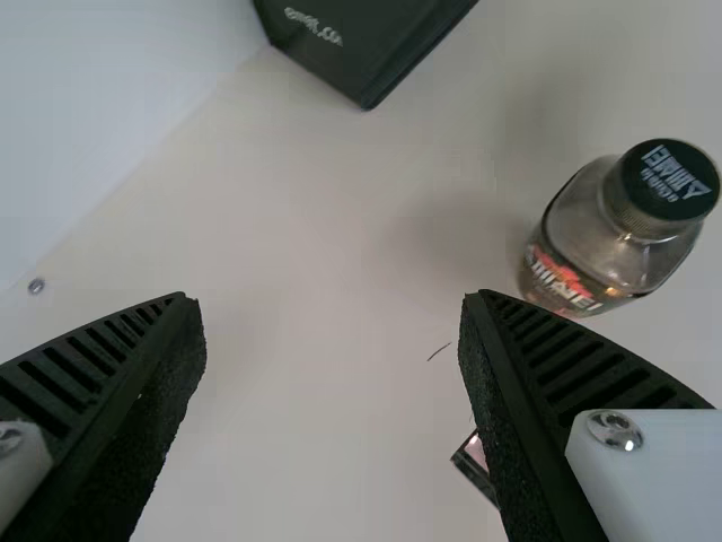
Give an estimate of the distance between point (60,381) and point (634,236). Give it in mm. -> Roughly 219 mm
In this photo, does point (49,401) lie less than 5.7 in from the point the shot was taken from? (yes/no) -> Yes
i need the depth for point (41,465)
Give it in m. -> Roughly 0.063 m
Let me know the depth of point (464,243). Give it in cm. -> Roughly 35.0 cm
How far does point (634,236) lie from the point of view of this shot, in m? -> Roughly 0.200 m
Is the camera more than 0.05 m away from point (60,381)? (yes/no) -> Yes
